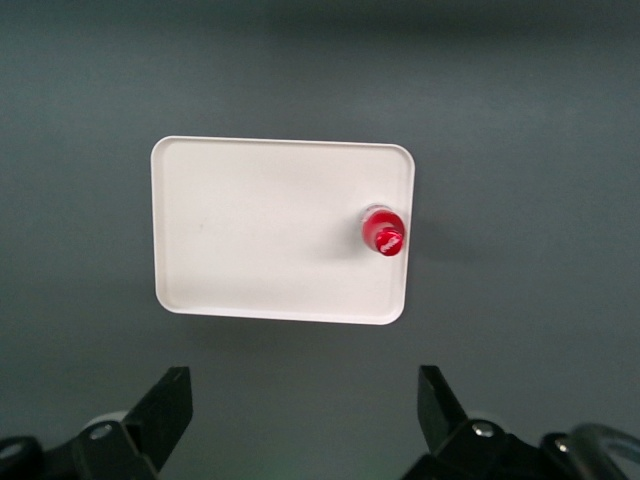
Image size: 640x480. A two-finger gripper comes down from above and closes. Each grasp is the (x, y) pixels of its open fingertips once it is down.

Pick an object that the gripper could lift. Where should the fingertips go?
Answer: [[356, 216], [414, 251]]

